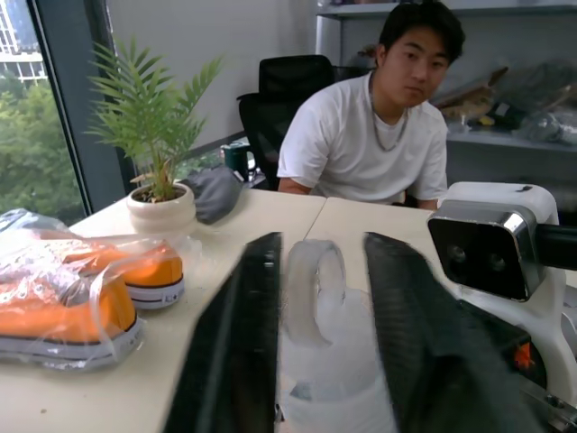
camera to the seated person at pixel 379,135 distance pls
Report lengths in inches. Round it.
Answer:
Its depth is about 39 in.
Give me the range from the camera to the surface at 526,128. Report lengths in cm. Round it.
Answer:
Close to 134 cm.
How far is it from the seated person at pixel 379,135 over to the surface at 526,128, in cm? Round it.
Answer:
approx 74 cm
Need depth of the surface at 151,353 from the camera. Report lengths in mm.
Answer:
I'd estimate 338 mm.
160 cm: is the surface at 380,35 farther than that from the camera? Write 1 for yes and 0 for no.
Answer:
0
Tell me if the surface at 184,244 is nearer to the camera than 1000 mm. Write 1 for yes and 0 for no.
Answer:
1
